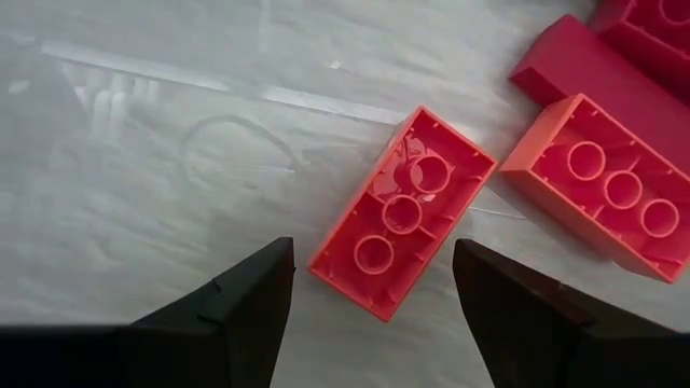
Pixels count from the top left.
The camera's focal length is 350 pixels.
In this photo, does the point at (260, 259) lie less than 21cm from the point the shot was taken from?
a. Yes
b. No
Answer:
a. Yes
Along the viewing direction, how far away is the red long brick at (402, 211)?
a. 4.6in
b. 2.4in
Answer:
a. 4.6in
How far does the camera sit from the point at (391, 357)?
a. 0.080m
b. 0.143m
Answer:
b. 0.143m
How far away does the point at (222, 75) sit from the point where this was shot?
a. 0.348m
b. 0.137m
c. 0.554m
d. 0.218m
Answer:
b. 0.137m
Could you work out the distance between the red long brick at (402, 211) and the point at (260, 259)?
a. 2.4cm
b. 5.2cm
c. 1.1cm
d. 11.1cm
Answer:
b. 5.2cm
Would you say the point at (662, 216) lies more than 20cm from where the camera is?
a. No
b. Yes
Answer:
a. No
